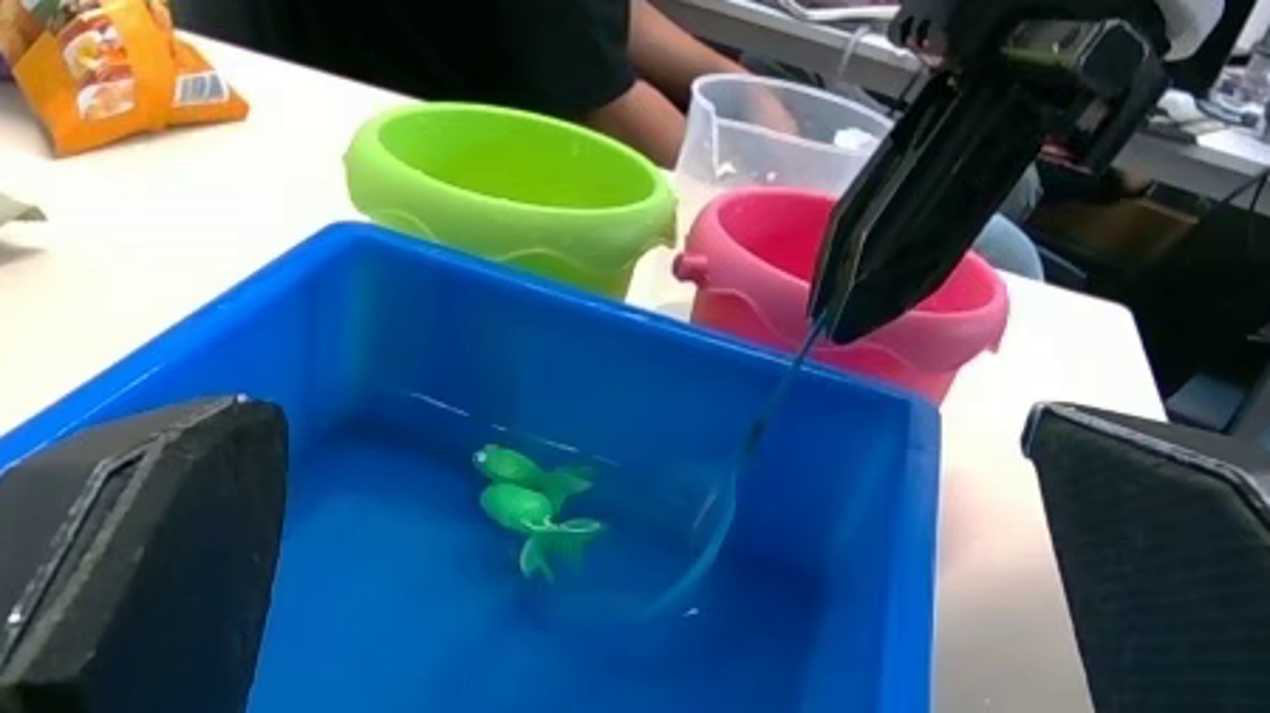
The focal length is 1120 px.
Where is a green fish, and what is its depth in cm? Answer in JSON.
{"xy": [521, 510], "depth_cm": 33.8}
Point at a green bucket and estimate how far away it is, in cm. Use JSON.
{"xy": [476, 168], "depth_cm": 44.9}
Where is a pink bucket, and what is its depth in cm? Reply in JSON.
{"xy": [948, 332], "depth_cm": 32.2}
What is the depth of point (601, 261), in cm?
35.7
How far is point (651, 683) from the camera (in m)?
0.30
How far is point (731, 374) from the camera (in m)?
0.32
